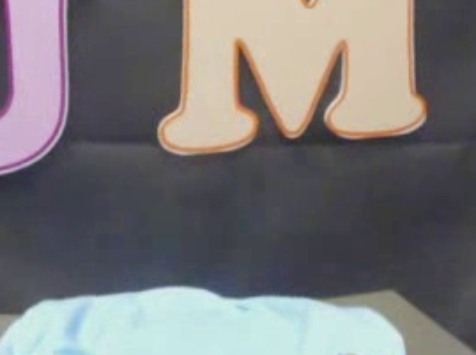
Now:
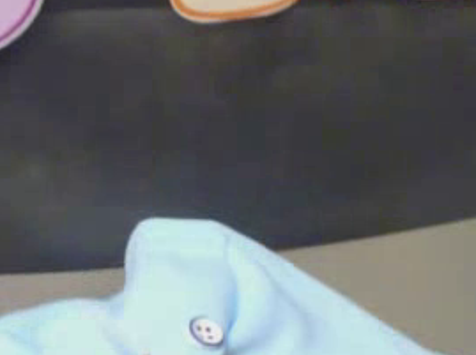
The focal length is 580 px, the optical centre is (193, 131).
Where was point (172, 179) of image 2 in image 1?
[153, 280]
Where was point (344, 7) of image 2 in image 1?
[291, 145]
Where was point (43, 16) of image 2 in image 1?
[60, 145]
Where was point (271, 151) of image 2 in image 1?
[234, 259]
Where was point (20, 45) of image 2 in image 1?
[40, 166]
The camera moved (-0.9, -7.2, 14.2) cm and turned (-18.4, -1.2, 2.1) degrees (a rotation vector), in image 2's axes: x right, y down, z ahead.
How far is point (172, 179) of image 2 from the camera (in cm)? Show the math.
Match in image 1: (153, 280)
Lens distortion: too large to triangulate
Depth by eye ≈ 58.3 cm
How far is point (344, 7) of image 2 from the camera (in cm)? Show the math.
Match in image 1: (291, 145)
Lens distortion: too large to triangulate
Depth by eye ≈ 49.3 cm
